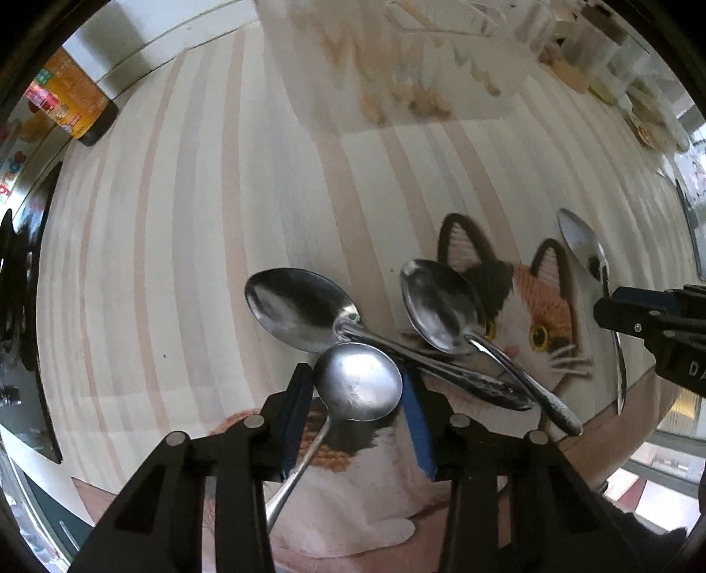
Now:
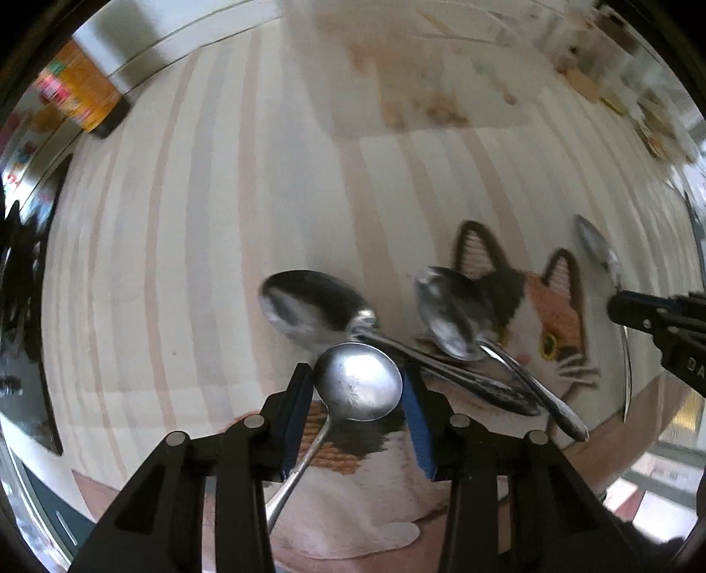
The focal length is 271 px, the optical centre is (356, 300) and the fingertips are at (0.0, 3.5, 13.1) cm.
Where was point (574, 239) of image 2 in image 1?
[563, 231]
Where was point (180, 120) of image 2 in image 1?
[166, 124]
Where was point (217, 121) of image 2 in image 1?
[202, 124]
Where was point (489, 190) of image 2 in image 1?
[474, 183]
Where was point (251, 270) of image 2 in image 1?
[236, 270]
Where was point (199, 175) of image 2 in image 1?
[185, 175]
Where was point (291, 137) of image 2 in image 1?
[274, 134]
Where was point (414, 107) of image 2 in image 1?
[395, 101]
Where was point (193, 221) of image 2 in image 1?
[180, 221]
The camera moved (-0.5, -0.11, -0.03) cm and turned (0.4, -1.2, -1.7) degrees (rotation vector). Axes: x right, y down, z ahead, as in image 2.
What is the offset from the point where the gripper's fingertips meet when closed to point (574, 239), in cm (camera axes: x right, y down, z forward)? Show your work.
Match in image 1: (563, 231)
Lens distortion: too large to triangulate
Depth ~ 13.3 cm
Right of the camera ~ 14.4 cm
Down from the camera ~ -4.1 cm
Offset = (right, down, depth) - fingertips = (14.4, -4.1, 13.3) - (0.0, 3.5, 13.1) = (14.4, -7.6, 0.2) cm
Between the fingers? no
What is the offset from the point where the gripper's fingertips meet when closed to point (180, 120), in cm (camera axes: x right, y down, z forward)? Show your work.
Match in image 1: (166, 124)
Lens distortion: too large to triangulate
Depth ~ 16.3 cm
Right of the camera ~ -15.8 cm
Down from the camera ~ -16.2 cm
Offset = (right, down, depth) - fingertips = (-15.8, -16.2, 16.3) - (0.0, 3.5, 13.1) = (-15.8, -19.7, 3.2) cm
Between the fingers? no
